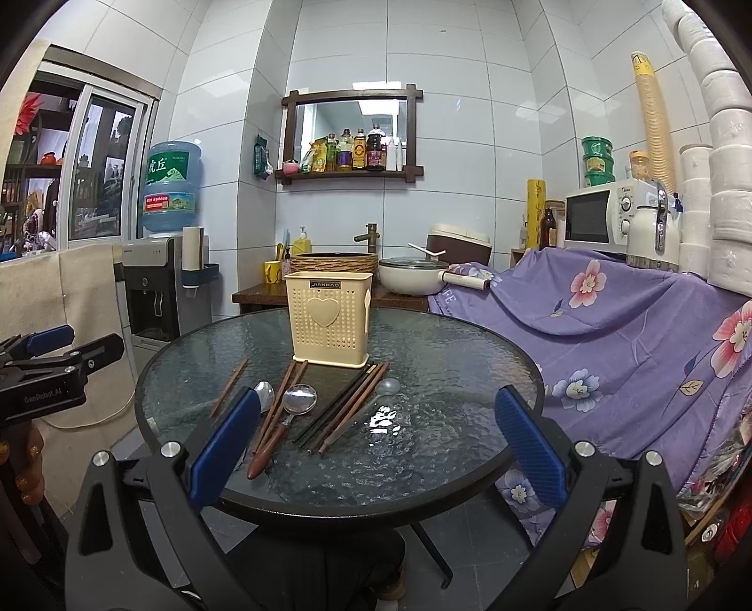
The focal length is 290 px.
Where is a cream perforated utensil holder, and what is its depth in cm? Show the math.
Pixel: (330, 304)
Edge pixels: (290, 316), (368, 320)
Apparent size = sqrt((368 - 290)^2 + (320 - 316)^2) = 78 px
Actual size: about 13.7 cm
Depth = focal length * actual size / apparent size = 290 * 13.7 / 78 = 50.9 cm
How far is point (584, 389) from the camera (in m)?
0.533
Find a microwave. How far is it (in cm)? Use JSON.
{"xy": [599, 213], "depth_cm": 76.2}
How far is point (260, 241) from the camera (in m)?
1.348
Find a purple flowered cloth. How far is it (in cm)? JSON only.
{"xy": [604, 368], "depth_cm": 51.8}
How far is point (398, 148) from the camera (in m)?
1.325
